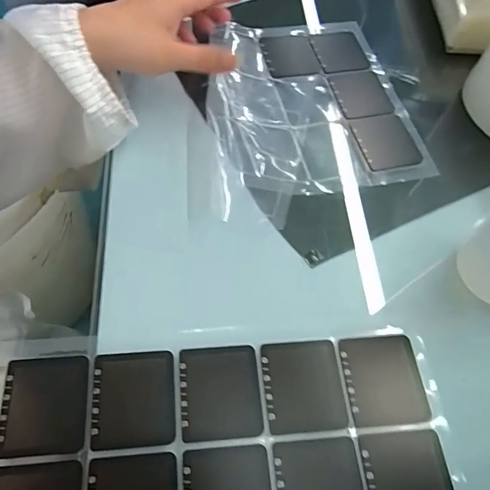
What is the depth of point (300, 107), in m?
0.349
